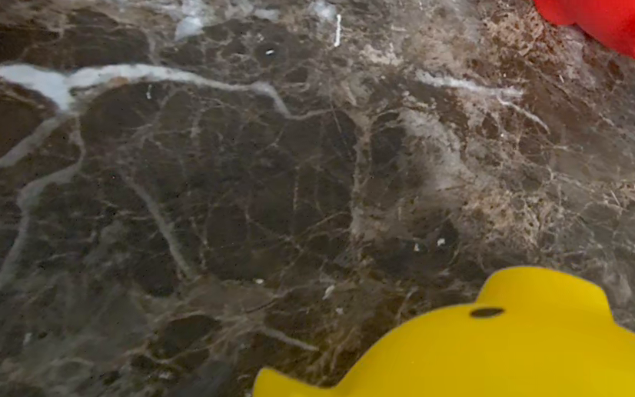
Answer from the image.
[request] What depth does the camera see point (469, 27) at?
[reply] around 199 millimeters
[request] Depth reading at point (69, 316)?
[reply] around 161 millimeters
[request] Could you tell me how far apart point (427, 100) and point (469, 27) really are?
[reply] around 38 millimeters
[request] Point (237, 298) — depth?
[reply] around 168 millimeters
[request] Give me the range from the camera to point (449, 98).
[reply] around 192 millimeters
